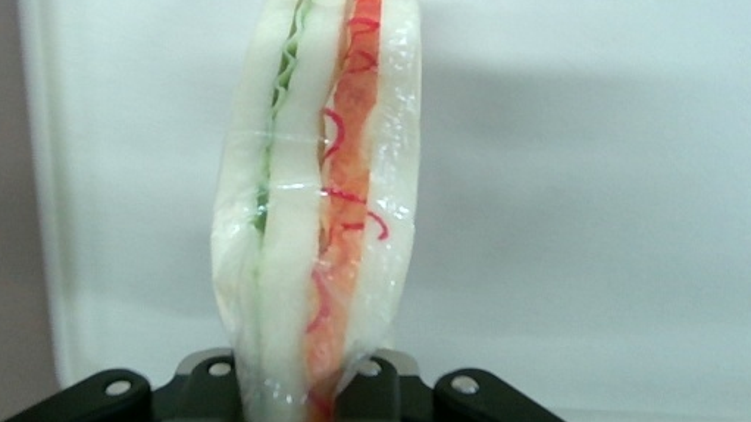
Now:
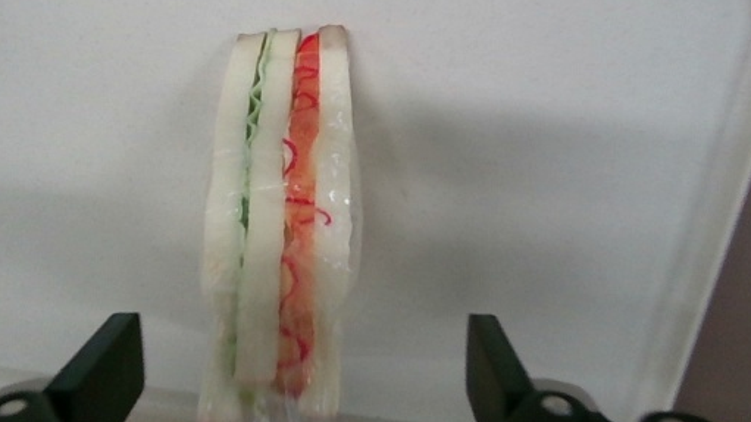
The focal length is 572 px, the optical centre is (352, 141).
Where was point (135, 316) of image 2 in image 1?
on the gripper
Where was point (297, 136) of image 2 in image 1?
moved
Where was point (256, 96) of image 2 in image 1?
moved
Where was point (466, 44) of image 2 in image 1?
[615, 42]
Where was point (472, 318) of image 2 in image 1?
on the gripper
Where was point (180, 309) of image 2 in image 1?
hidden
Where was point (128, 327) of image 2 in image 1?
on the gripper
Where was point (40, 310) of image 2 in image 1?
[205, 330]
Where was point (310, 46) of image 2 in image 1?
moved
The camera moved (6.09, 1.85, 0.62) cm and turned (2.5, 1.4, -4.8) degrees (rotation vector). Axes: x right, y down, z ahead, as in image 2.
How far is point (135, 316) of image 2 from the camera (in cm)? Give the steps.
Same point in image 1: it moves with the camera, so can't triangulate
Estimated depth ≈ 14.7 cm
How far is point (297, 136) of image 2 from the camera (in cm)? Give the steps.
Same point in image 1: it moved, so can't triangulate
Estimated depth ≈ 19.6 cm
